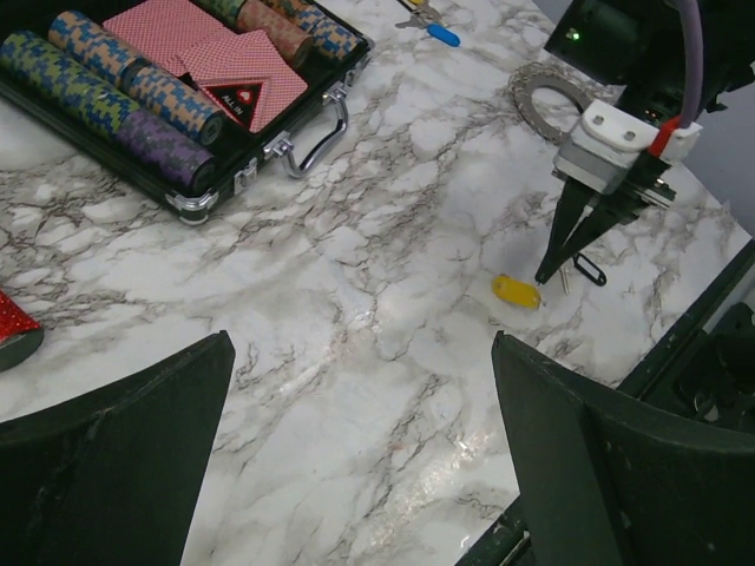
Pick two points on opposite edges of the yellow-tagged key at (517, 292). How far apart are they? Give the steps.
Real span: about 5.0 cm
Edge pixels: (491, 284), (540, 300)
Span in the image = sqrt((540 - 491)^2 + (300 - 284)^2) = 52 px
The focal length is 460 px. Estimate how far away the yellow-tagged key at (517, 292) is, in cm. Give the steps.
Depth = focal length * real span / span in the image = 460 * 5.0 / 52 = 44.2 cm
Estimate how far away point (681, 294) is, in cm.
55.3
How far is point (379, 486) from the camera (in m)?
0.34
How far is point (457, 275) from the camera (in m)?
0.45
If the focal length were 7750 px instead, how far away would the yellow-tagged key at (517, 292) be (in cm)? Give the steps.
Depth = focal length * real span / span in the image = 7750 * 5.0 / 52 = 745.2 cm
